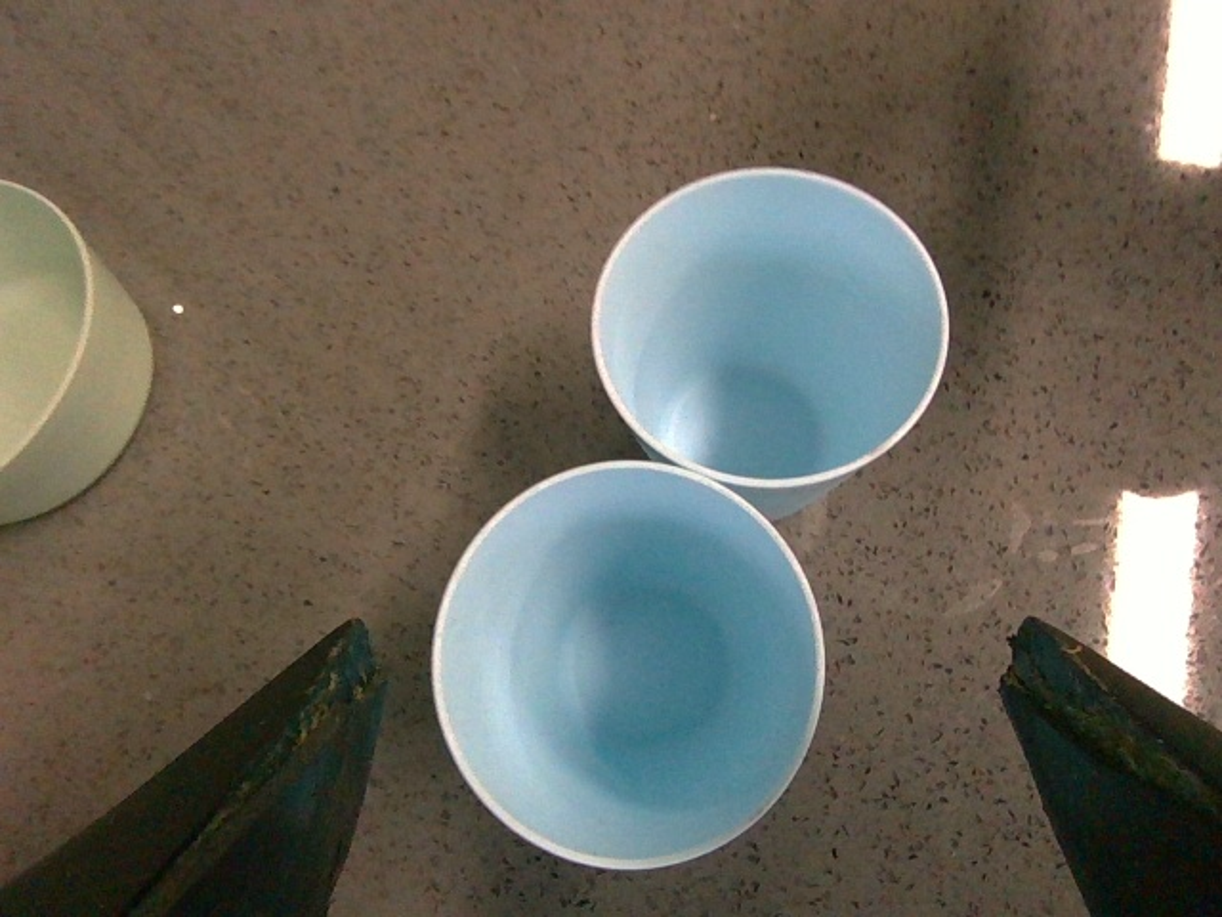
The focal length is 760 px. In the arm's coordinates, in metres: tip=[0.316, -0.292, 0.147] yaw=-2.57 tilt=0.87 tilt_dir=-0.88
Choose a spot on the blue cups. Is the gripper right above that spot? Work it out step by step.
Blue cups: pixel (631, 660)
Spot straight below the gripper: (693, 687)
Gap right in the picture ≈ -0.018 m
Gap up in the picture ≈ 0.008 m
Picture right, in the arm's axes = (cos(yaw), sin(yaw)) = (cos(-2.57), sin(-2.57)) = (-0.841, -0.541)
Picture up, in the arm's axes = (-sin(yaw), cos(yaw)) = (0.541, -0.841)
Move = gap right × picture right + gap up × picture up = -0.018 × (-0.841, -0.541) + 0.008 × (0.541, -0.841) = (0.019, 0.003) m
Goal = tip + move = (0.316, -0.292) + (0.019, 0.003) = (0.335, -0.289) m
Distance to move = √(0.019² + 0.003²) = 0.019 m
Lined up (within 0.02 m)? 0.019 < 0.02, so yes
